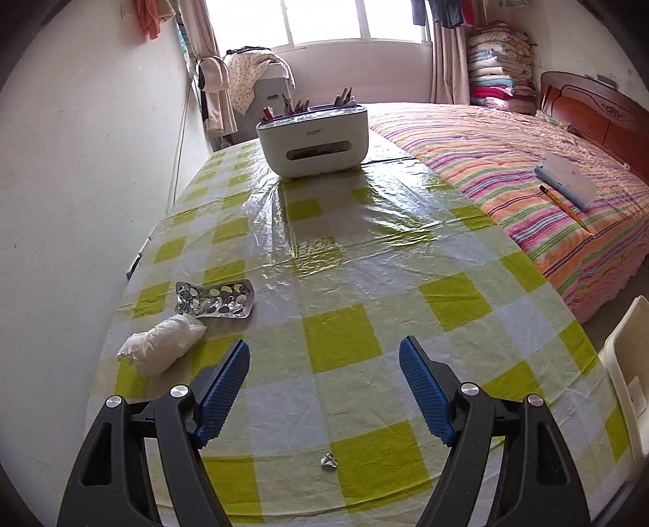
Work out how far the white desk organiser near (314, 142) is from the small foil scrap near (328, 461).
42.2 cm
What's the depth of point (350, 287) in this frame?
23.9 cm
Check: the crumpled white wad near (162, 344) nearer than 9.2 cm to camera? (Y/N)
N
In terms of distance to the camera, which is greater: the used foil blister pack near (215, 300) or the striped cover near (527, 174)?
the striped cover
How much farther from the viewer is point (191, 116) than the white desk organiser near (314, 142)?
63.9 cm
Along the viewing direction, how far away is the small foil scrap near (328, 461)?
13.2 cm
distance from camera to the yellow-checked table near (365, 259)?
26.5 cm
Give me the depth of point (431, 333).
18.9 cm
